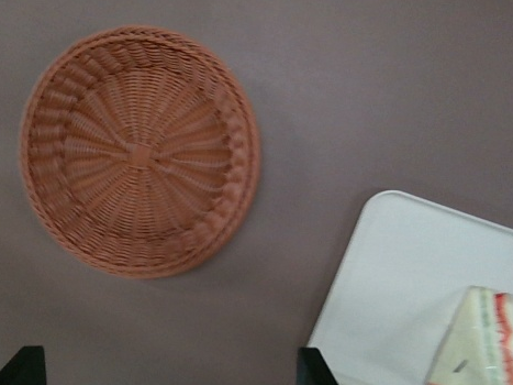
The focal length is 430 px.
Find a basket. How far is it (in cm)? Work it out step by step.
Location: (141, 139)
Edge pixels: (140, 26), (140, 277)
Span in pixels = 277 - 26 = 251 px
Real span ≈ 29.1 cm
Depth = focal length · real span / span in pixels = 430 · 29.1 / 251 = 49.9 cm
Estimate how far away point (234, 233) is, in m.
0.553
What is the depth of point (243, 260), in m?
0.556
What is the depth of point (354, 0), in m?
0.498
